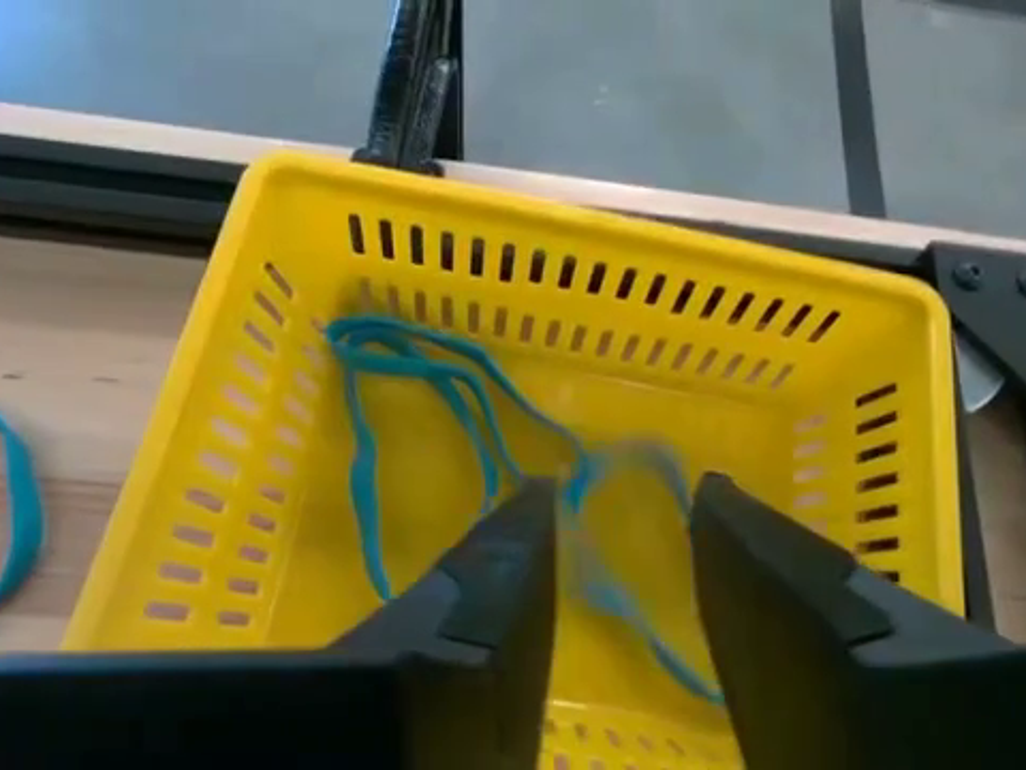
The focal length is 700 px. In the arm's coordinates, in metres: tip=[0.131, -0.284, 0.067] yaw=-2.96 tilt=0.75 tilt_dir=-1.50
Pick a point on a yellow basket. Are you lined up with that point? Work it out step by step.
Yellow basket: pixel (875, 428)
Where the gripper would land if lowered vertically: (580, 563)
Offset right in the picture ~ 0.065 m
Offset up in the picture ~ 0.028 m
Picture right, in the arm's axes = (cos(yaw), sin(yaw)) = (cos(-2.96), sin(-2.96)) = (-0.984, -0.181)
Picture up, in the arm's axes = (-sin(yaw), cos(yaw)) = (0.181, -0.984)
Move = offset right * picture right + offset up * picture up = 0.065 * (-0.984, -0.181) + 0.028 * (0.181, -0.984) = (-0.059, -0.039) m
Goal = tip + move = (0.131, -0.284) + (-0.059, -0.039) = (0.072, -0.323) m
Length of the move = sqrt((-0.059)**2 + (-0.039)**2) = 0.071 m
Lined up (within 0.02 m)? 0.071 >= 0.02, so no
